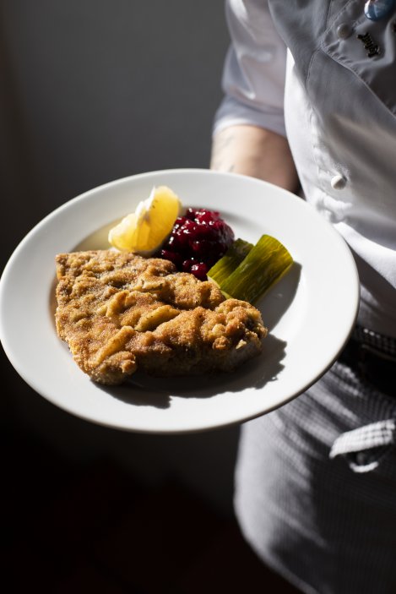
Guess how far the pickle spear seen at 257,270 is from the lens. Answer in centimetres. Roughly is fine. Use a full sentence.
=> The camera is separated from the pickle spear seen at 257,270 by 71 centimetres.
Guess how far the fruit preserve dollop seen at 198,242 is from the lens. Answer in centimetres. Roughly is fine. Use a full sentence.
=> The camera is separated from the fruit preserve dollop seen at 198,242 by 74 centimetres.
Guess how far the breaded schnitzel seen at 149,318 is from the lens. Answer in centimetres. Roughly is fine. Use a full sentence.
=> The camera is separated from the breaded schnitzel seen at 149,318 by 68 centimetres.
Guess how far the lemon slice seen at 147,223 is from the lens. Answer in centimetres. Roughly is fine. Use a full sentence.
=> The camera is separated from the lemon slice seen at 147,223 by 73 centimetres.
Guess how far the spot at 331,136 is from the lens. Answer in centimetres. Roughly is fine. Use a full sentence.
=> The camera is separated from the spot at 331,136 by 69 centimetres.
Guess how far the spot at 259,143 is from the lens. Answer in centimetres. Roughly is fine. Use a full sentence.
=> The camera is separated from the spot at 259,143 by 84 centimetres.
